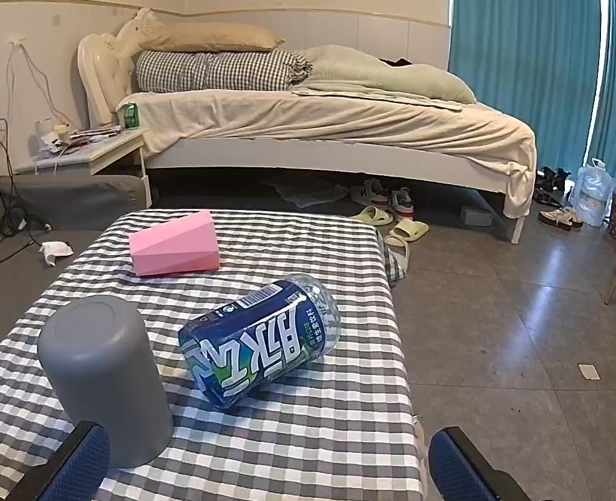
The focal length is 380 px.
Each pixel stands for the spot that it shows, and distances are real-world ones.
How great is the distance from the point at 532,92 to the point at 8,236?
3.714m

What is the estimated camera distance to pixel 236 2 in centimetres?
261.2

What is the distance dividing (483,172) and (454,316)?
76.7 cm

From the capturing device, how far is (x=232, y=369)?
23.3 centimetres

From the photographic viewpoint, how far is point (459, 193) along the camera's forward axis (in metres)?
2.153

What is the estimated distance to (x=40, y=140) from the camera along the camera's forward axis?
118.7cm

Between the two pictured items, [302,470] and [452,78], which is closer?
[302,470]

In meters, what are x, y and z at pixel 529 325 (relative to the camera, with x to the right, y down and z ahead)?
(0.808, 0.234, 1.207)

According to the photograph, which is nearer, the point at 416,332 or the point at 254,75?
the point at 416,332

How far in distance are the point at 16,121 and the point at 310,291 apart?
1503 mm

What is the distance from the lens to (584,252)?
184.7cm

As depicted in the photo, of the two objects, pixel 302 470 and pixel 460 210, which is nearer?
pixel 302 470

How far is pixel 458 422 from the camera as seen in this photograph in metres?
0.844

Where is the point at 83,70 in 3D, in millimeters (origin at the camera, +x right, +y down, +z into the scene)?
(-988, -884, 1424)

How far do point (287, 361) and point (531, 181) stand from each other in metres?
1.773

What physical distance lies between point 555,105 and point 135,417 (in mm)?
3817

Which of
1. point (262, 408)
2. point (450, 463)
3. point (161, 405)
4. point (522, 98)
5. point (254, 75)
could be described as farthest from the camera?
point (522, 98)

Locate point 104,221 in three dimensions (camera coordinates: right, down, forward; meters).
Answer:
(-0.571, -0.101, 0.984)

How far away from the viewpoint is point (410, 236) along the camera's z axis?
5.506 feet

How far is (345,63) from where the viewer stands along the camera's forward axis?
2.065 meters

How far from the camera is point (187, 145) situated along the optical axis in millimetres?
1662

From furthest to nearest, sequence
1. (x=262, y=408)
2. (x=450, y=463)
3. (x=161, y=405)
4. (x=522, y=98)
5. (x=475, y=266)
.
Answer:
(x=522, y=98)
(x=475, y=266)
(x=262, y=408)
(x=161, y=405)
(x=450, y=463)

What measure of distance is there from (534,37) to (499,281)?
2.590 meters
